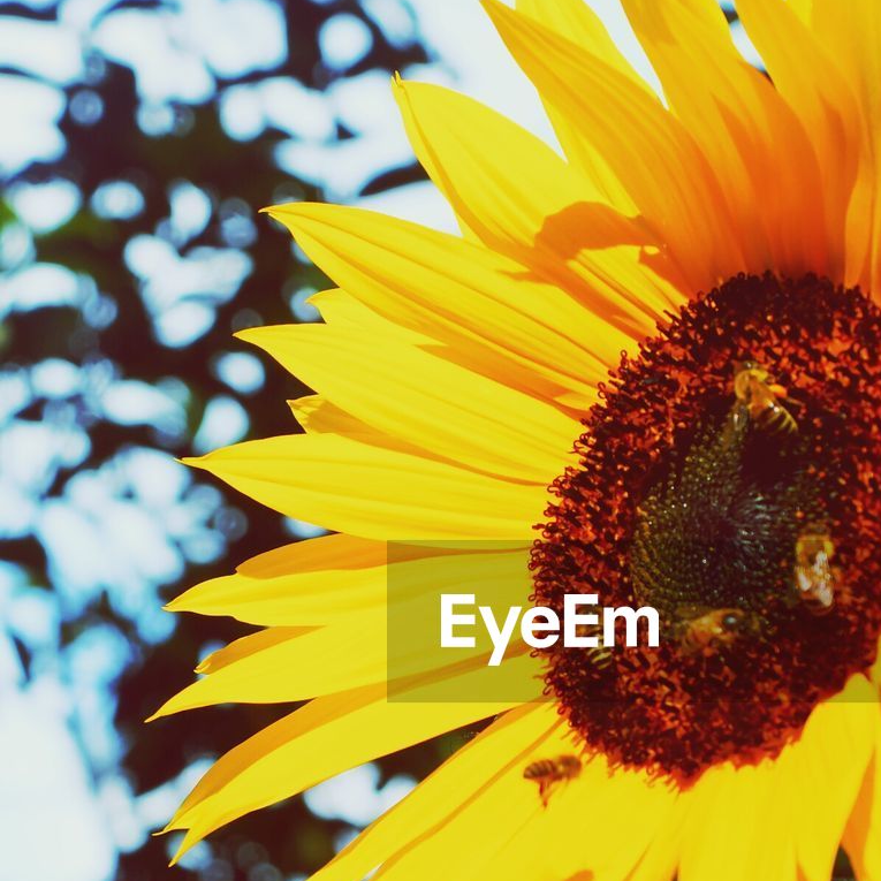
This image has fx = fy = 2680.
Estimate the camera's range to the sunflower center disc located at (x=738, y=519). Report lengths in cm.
69.7

